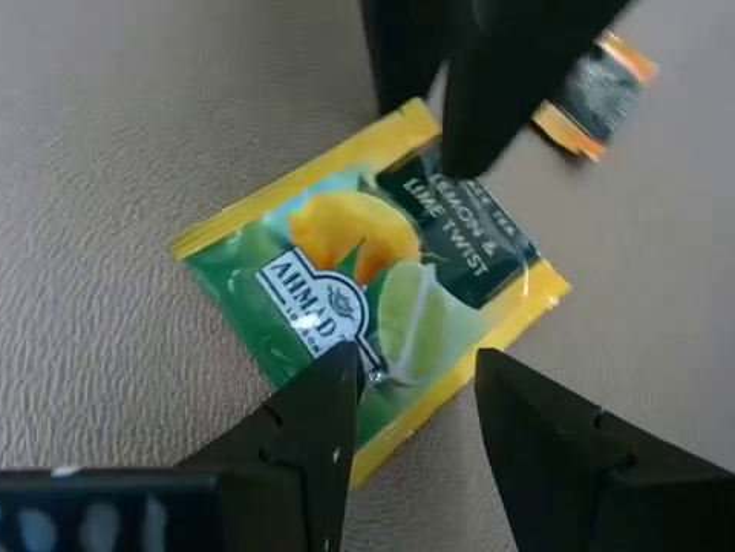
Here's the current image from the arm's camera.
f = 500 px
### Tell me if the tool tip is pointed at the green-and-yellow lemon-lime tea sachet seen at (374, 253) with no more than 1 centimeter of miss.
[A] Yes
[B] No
[B] No

